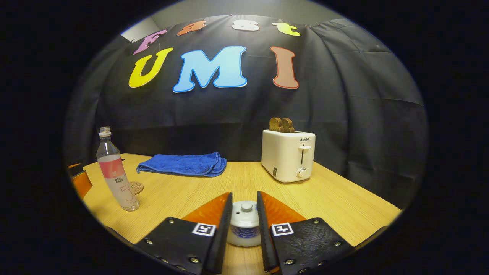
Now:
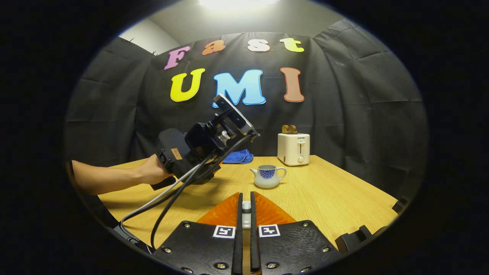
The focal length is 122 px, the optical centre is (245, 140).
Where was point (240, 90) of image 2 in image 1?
[211, 69]
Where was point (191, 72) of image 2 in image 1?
[157, 53]
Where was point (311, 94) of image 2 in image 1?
[307, 82]
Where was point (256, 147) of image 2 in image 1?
[231, 147]
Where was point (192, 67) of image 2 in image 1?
[161, 48]
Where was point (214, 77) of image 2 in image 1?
[182, 56]
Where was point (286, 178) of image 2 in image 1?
hidden
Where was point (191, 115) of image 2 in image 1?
[147, 104]
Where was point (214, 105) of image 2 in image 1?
[175, 89]
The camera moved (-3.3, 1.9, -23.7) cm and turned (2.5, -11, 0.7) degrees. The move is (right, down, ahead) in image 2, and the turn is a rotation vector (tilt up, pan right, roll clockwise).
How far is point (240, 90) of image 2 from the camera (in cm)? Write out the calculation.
Same point in image 1: (211, 69)
Lens distortion: too large to triangulate
Depth: about 74.2 cm
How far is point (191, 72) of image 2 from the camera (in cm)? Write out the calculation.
Same point in image 1: (157, 53)
Lens distortion: too large to triangulate
Depth: about 75.1 cm
